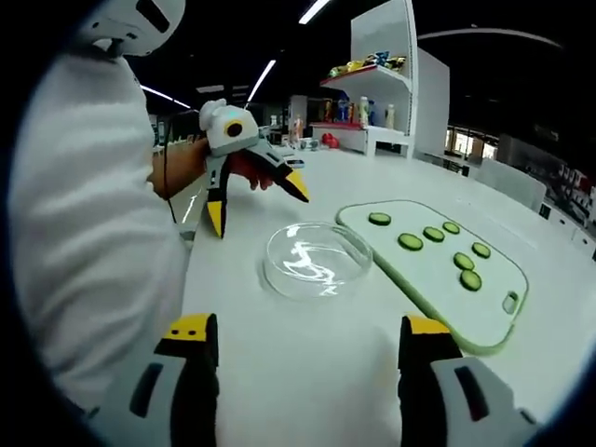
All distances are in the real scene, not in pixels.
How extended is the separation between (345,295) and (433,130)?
330.6 centimetres

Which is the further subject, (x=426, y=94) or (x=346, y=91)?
(x=426, y=94)

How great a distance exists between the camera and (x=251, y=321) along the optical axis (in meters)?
0.131

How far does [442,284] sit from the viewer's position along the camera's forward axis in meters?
0.155

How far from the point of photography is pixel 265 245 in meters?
0.223

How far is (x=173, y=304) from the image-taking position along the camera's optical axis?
140 mm

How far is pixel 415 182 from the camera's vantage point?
1.683ft

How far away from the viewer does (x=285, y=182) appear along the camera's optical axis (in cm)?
27.6

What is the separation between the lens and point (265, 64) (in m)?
3.395

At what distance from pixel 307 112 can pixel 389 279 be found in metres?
6.799

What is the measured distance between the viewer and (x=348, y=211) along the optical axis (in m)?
0.298

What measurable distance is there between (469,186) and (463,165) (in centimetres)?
196.6

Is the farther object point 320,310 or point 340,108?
point 340,108

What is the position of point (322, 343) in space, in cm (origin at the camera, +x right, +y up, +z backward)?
(0.9, -8.2, -11.8)

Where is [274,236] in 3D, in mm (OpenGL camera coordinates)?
(-43, -15, -235)

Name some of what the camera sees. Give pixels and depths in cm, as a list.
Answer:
- dish (317, 257): 20.5 cm
- board (438, 261): 18.7 cm

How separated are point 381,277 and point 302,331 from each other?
0.094 metres
